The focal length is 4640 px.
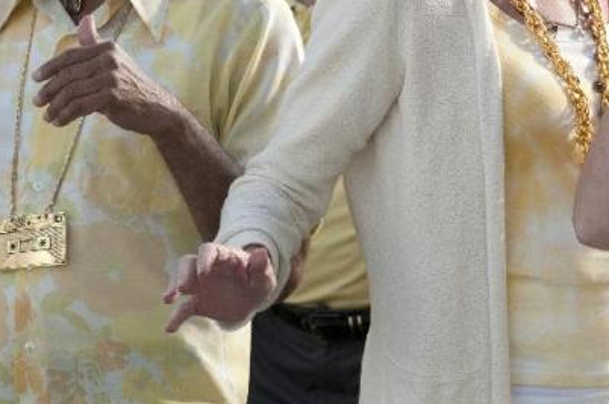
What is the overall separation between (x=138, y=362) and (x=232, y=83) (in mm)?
628

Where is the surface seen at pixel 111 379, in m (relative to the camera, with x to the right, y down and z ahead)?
(-0.37, 0.34, 8.88)

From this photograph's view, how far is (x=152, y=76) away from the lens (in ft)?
29.6

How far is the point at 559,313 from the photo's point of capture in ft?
27.2

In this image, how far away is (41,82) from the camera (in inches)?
348

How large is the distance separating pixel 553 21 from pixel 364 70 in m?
0.58

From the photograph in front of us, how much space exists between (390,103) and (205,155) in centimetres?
51

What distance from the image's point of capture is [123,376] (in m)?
8.88

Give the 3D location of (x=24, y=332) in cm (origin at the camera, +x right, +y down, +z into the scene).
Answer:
(-54, 25, 893)

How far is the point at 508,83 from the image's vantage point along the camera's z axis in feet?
27.5

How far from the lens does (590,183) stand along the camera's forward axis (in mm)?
7893

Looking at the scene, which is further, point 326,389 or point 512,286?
point 326,389

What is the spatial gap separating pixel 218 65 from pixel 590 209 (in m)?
1.43

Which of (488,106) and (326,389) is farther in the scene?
(326,389)

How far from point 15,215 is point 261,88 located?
0.54 meters

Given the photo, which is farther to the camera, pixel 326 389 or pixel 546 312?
pixel 326 389

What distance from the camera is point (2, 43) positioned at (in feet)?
30.9

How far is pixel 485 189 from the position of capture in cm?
817

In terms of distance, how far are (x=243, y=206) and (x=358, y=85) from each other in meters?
0.32

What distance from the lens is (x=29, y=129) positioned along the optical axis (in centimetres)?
913

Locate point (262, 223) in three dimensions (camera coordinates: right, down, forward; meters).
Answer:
(-0.07, 0.04, 8.06)
